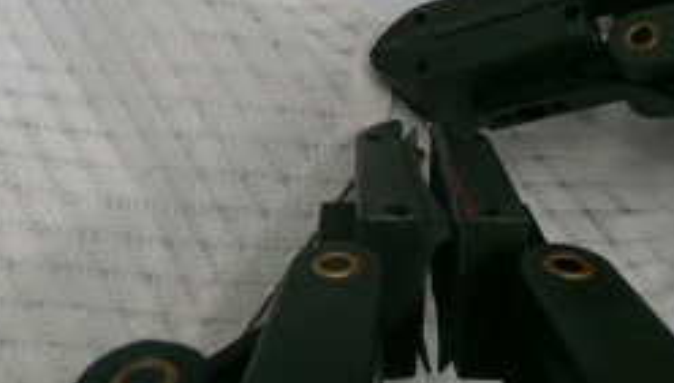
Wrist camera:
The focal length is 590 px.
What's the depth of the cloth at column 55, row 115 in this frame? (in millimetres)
115 millimetres

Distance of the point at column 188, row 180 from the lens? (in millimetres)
115 millimetres

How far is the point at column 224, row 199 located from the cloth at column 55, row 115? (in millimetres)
37 millimetres

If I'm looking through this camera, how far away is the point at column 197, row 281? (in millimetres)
111 millimetres

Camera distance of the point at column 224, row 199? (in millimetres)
115 millimetres

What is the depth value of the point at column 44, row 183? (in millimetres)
111 millimetres

